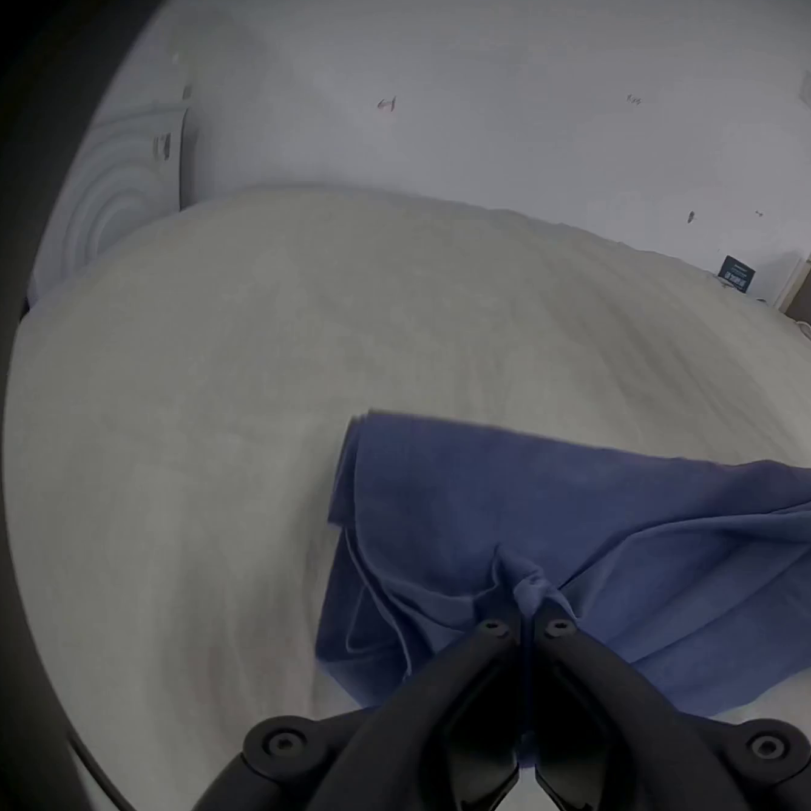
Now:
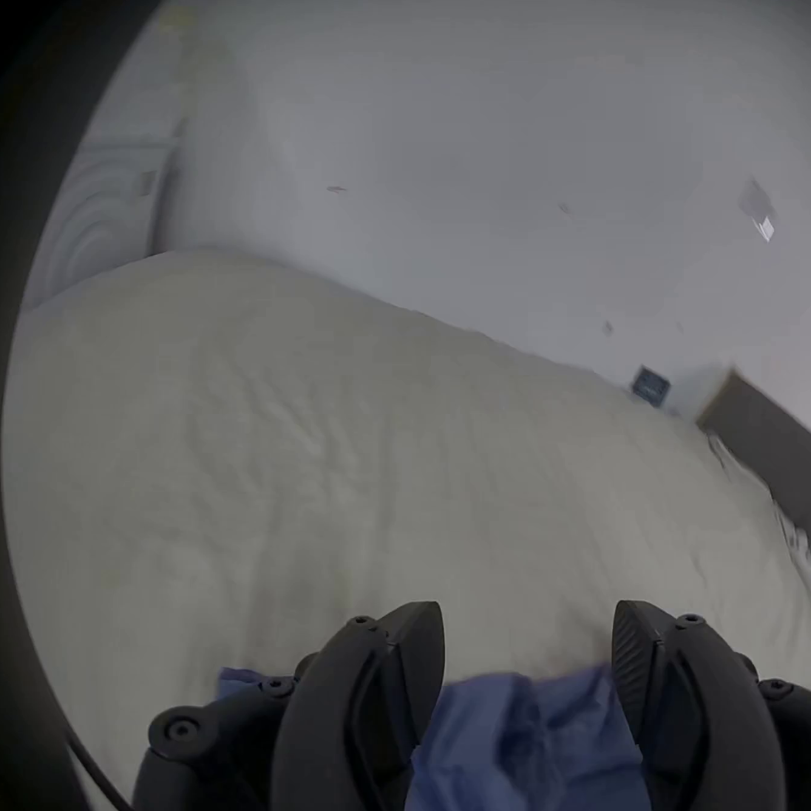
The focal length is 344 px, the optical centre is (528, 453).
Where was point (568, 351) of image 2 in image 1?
[653, 239]
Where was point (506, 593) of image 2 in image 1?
[730, 444]
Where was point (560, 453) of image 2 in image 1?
[695, 324]
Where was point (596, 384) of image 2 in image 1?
[684, 273]
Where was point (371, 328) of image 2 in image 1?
[462, 221]
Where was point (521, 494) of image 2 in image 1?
[690, 355]
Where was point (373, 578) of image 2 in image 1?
[615, 428]
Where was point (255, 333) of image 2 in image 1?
[345, 227]
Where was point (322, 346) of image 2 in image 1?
[425, 232]
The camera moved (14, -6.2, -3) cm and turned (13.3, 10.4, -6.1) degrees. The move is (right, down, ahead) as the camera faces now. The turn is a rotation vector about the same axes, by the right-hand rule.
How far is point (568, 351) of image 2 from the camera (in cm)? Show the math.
In image 1: (653, 239)
Lens distortion: too large to triangulate
Depth by eye ≈ 115.0 cm
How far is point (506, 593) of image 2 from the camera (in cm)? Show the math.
In image 1: (730, 444)
Lens distortion: too large to triangulate
Depth by eye ≈ 31.1 cm
